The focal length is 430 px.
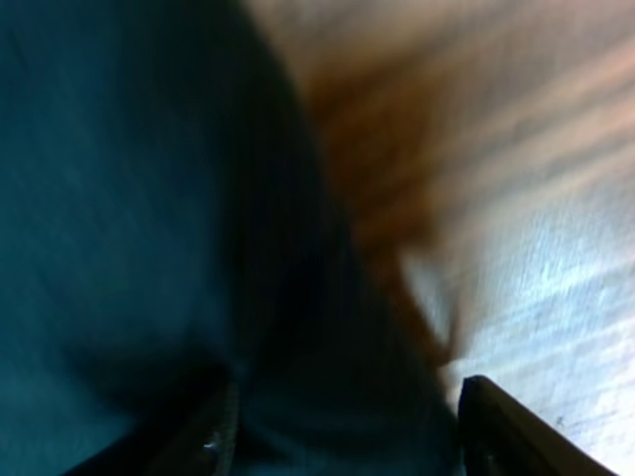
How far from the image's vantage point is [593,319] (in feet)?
0.299

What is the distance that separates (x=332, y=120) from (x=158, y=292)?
2.10 inches

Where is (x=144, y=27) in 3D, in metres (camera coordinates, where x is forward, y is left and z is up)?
(0.076, 0.029, 0.036)

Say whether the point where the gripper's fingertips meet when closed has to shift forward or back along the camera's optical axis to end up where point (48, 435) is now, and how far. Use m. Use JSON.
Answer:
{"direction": "forward", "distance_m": 0.024}

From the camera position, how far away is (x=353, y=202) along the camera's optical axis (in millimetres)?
89

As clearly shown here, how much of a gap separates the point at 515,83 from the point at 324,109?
0.035 m

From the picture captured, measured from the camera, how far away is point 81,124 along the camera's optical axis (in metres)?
0.084

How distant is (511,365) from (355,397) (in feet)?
0.126

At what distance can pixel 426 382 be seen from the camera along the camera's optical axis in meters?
0.104

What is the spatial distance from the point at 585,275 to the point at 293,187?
0.065 meters

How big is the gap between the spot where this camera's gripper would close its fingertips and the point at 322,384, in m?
0.008

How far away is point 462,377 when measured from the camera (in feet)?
0.340

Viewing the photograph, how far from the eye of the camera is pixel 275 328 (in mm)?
96

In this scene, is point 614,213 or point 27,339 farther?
point 27,339

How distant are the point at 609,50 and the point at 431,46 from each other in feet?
0.099

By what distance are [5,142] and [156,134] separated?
3.0 cm

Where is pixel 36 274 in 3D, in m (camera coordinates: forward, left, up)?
(0.098, 0.061, -0.008)

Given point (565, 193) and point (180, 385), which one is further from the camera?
point (180, 385)

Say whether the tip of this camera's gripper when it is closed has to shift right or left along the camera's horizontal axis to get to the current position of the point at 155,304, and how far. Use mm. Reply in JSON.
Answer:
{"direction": "left", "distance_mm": 43}

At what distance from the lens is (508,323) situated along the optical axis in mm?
95

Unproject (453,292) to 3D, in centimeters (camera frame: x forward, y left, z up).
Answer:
(9.4, -3.0, -1.2)

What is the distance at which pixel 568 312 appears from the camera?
0.092m

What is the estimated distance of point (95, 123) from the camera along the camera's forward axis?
0.084m

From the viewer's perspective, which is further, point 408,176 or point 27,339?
point 27,339

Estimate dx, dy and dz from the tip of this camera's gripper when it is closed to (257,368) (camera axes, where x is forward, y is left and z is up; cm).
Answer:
(0.6, 2.1, 0.4)
